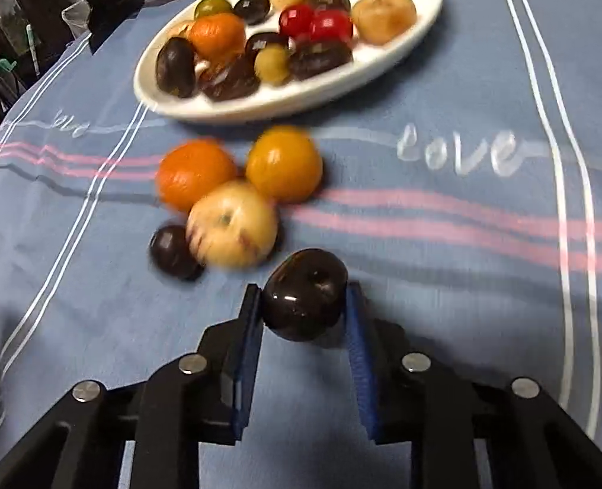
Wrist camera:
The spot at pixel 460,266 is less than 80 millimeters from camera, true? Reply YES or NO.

NO.

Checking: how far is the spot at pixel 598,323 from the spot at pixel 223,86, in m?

Around 0.245 meters.

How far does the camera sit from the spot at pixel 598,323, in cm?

Approximately 10.5 centimeters.

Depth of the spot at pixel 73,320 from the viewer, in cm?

Estimated at 19.6 centimeters.

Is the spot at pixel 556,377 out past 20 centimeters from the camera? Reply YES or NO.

NO.

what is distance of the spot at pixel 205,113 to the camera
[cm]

About 19.5 centimeters from the camera.

